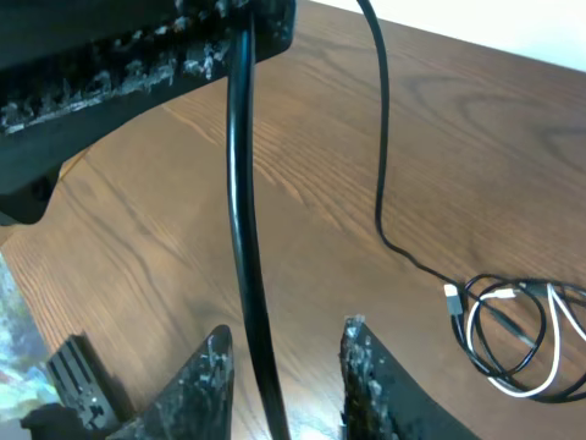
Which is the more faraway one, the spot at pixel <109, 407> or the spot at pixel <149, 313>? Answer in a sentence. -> The spot at pixel <149, 313> lies farther out.
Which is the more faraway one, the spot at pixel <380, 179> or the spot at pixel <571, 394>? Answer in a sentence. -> The spot at pixel <380, 179> lies farther out.
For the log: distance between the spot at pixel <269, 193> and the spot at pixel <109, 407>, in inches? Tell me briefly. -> approx 14.6 inches
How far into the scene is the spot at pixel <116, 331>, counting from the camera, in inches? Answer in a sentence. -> The camera is 23.8 inches from the spot at pixel <116, 331>.
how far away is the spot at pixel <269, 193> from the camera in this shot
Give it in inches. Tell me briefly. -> Estimated at 24.2 inches.
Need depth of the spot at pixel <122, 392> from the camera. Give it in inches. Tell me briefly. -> 21.8 inches or so.
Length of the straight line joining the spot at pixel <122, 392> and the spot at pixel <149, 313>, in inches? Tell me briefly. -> Close to 4.5 inches.
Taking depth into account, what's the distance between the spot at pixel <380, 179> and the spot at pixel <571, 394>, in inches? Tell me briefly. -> About 12.5 inches apart.
